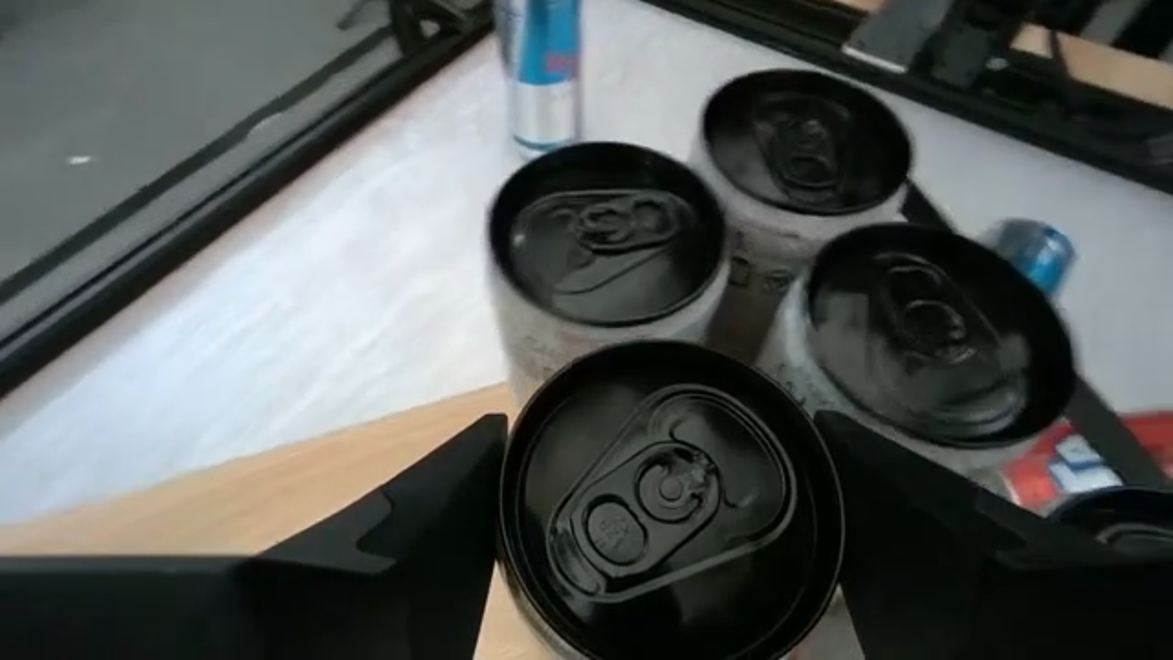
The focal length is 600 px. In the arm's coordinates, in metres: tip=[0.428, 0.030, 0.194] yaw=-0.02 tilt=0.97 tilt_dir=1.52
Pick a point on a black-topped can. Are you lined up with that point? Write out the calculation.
Black-topped can: pixel (664, 494)
Going straight down, the gripper lands at: (646, 439)
Gap right in the image ≈ 0.000 m
Gap up in the image ≈ -0.015 m
Image right, in the arm's axes = (cos(yaw), sin(yaw)) = (cos(-0.02), sin(-0.02)) = (1.000, -0.020)
Image up, in the arm's axes = (-sin(yaw), cos(yaw)) = (0.020, 1.000)
Move = gap right × image right + gap up × image up = 0.000 × (1.000, -0.020) + (-0.015) × (0.020, 1.000) = (0.000, -0.015) m
New position = tip + move = (0.428, 0.030) + (0.000, -0.015) = (0.428, 0.015) m
Distance to move = √(0.000² + (-0.015)²) = 0.015 m
Lined up (within 0.02 m)? 0.015 < 0.02, so yes
